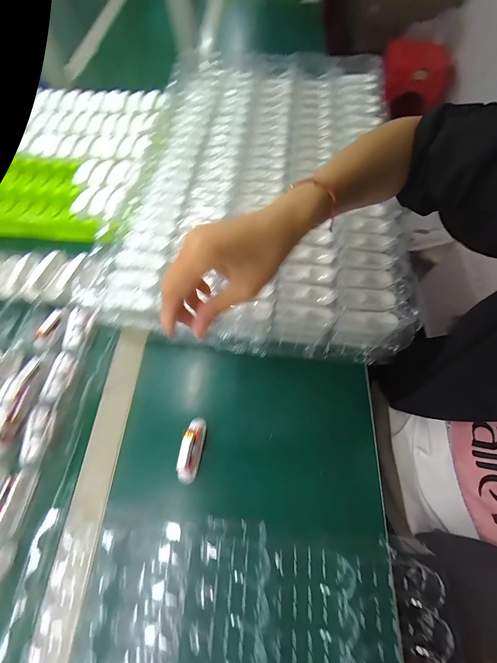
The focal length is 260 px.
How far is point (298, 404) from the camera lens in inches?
13.16

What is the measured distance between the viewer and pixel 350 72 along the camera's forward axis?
505mm

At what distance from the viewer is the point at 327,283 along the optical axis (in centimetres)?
33.3

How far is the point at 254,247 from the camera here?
0.200 m

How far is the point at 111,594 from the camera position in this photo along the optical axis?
0.253m

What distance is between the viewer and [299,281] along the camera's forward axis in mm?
340

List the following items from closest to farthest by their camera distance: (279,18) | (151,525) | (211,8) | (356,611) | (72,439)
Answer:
(356,611) → (151,525) → (72,439) → (279,18) → (211,8)

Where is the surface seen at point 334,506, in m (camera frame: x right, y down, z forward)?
(0.092, 0.186, 0.281)

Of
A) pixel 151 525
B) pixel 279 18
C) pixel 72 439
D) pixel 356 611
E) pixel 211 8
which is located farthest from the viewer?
pixel 211 8

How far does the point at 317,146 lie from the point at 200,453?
0.518 metres

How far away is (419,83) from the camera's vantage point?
4.271 feet

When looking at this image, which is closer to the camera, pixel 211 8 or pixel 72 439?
pixel 72 439

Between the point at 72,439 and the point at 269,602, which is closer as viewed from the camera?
the point at 269,602

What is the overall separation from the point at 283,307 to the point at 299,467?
0.614 ft

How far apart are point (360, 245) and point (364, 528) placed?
1.089 ft

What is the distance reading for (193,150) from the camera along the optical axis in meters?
0.457

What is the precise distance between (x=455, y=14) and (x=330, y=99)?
4.238ft

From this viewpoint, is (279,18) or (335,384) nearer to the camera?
(335,384)

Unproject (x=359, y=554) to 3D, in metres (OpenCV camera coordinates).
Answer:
(0.109, 0.219, 0.260)

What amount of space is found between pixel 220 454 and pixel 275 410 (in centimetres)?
8.3

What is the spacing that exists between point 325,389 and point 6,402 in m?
0.376

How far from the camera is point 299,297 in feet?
1.076

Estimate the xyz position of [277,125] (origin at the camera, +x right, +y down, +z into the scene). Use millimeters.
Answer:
(51, -367, 471)
